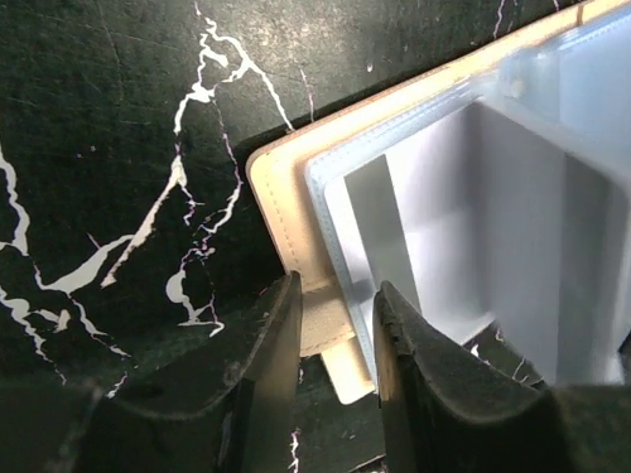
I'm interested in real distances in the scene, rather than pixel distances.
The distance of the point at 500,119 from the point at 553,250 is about 38 mm.
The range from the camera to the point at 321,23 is 120 mm.
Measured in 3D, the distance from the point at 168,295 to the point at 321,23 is 77 mm.
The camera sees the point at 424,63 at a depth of 136 mm.
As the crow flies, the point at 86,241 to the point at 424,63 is 92 mm.
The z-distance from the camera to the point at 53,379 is 141 mm.
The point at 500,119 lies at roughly 142 mm from the camera.
